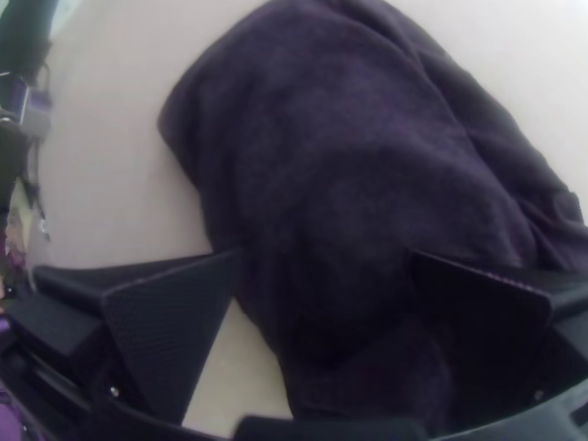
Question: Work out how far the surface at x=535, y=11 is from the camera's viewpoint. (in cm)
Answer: The range from the camera to the surface at x=535, y=11 is 10.3 cm.

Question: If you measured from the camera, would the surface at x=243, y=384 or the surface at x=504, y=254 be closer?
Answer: Looking at the surface at x=243, y=384 and the surface at x=504, y=254, the camera sits closer to the surface at x=504, y=254.

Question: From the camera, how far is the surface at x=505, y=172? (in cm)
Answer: In camera coordinates, the surface at x=505, y=172 has a depth of 11.5 cm.

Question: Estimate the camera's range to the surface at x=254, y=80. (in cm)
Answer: The photo places the surface at x=254, y=80 at a depth of 12.5 cm.

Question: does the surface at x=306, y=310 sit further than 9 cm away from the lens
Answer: Yes.

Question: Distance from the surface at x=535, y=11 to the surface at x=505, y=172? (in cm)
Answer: The surface at x=505, y=172 and the surface at x=535, y=11 sit about 14.7 cm from each other.

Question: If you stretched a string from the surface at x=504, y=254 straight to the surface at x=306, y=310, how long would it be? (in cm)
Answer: The real-world distance between the surface at x=504, y=254 and the surface at x=306, y=310 is approximately 9.4 cm.

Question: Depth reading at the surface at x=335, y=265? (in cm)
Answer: In camera coordinates, the surface at x=335, y=265 has a depth of 11.5 cm.

